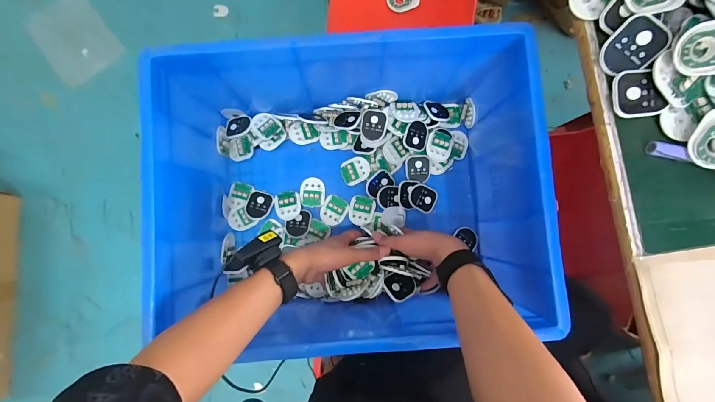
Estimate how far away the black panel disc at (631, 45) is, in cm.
32.1
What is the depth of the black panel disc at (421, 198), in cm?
59.2
